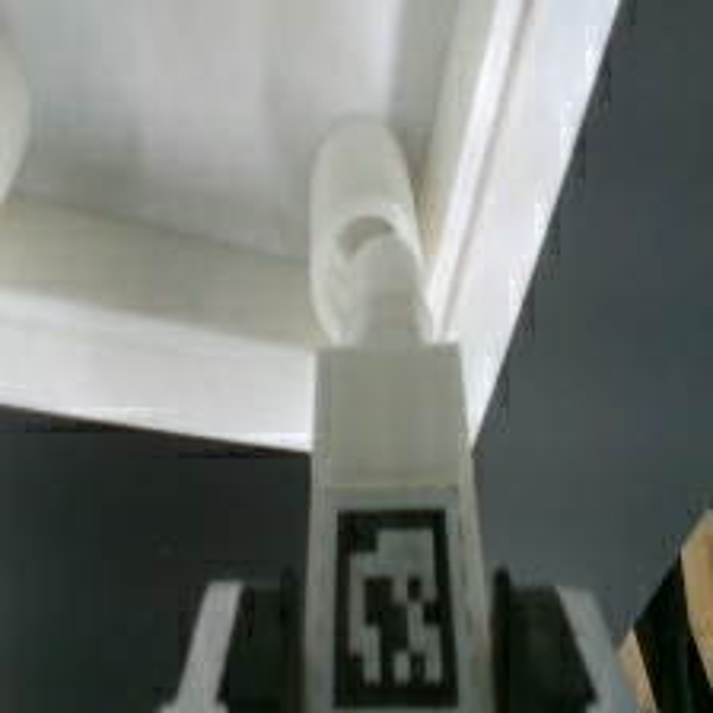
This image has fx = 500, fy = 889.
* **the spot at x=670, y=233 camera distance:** 19cm
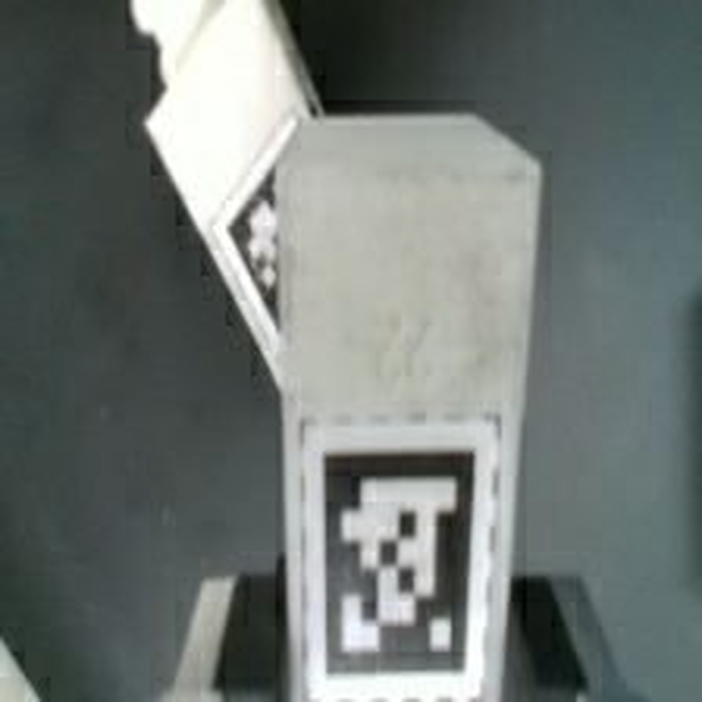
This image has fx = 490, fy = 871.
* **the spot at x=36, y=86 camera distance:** 14cm
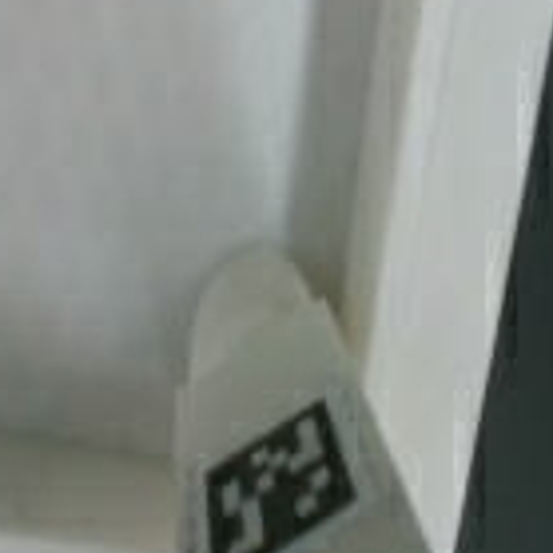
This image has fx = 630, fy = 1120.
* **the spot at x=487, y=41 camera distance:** 12cm
